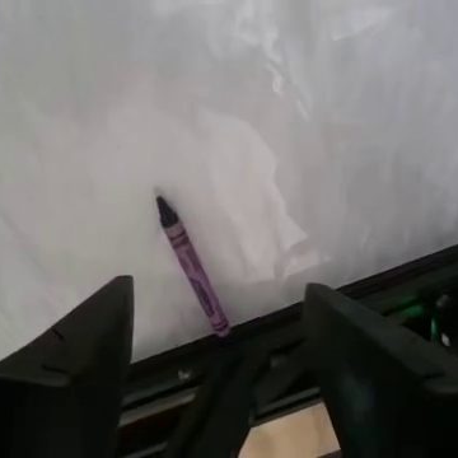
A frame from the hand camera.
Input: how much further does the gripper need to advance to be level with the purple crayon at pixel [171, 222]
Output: The approach depth from the fingertips to the purple crayon at pixel [171, 222] is about 60 mm.
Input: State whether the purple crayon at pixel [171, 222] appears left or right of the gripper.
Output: Compared with the jaws, the purple crayon at pixel [171, 222] is off to the left.
